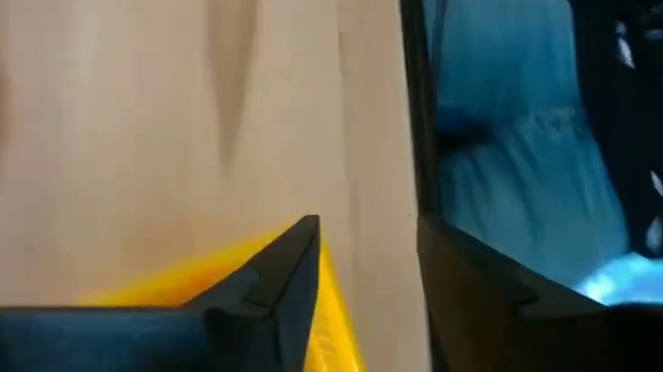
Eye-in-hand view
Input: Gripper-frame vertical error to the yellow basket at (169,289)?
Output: down by 5.4 cm
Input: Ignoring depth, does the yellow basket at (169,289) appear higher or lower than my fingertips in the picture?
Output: lower
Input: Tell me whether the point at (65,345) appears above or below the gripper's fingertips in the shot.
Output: below
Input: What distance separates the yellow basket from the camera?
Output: ~16.9 cm
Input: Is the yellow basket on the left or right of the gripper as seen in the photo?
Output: left
